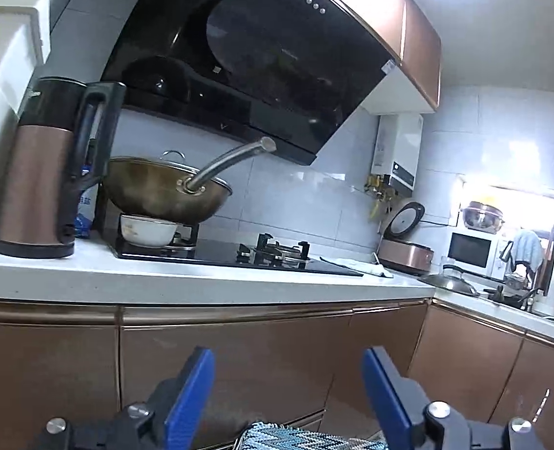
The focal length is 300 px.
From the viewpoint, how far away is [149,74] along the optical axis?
74.2cm

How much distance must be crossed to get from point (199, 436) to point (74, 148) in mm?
566

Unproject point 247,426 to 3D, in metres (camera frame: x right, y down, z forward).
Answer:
(-0.072, 0.442, 0.555)

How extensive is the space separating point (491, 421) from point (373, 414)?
1.731 feet

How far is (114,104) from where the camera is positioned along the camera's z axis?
35.5 centimetres

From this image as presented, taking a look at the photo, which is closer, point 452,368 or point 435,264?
point 452,368

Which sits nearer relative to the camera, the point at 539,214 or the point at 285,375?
the point at 285,375

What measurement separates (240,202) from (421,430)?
1.121 meters

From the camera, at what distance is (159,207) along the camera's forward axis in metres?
0.591

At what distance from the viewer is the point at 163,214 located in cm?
60.6

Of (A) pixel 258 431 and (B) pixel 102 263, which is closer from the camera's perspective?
(B) pixel 102 263

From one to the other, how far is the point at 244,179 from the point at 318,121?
36.8cm

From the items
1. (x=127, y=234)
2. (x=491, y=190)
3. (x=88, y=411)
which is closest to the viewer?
(x=88, y=411)

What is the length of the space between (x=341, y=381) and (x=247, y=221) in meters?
0.698

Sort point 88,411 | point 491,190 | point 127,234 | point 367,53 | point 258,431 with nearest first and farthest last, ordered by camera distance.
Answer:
point 88,411
point 127,234
point 258,431
point 367,53
point 491,190

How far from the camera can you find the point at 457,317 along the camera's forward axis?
3.358 ft

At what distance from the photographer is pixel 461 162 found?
5.371 feet

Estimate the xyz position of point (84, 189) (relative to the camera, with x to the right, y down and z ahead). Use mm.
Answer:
(-275, -61, 365)

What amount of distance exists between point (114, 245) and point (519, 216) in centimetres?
194.4

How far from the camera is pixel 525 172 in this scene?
1316mm

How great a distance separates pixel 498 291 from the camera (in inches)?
36.49

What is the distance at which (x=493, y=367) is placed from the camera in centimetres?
85.2

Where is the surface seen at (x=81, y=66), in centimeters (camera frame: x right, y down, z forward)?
(-62.0, -53.8, 71.4)
